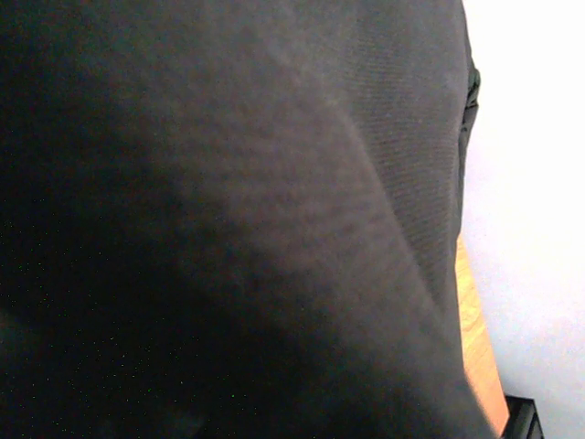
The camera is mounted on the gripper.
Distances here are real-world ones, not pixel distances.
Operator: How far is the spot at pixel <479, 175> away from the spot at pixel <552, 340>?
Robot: Approximately 21.5cm.
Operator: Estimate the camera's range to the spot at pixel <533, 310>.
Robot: It's 42.9cm away.
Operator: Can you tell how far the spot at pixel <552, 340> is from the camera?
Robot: About 42.2cm from the camera.
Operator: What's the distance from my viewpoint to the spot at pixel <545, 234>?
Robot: 40.9cm or so.
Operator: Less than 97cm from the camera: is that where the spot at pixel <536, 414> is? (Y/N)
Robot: Y
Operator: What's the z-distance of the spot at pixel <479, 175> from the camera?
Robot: About 43.4cm from the camera.
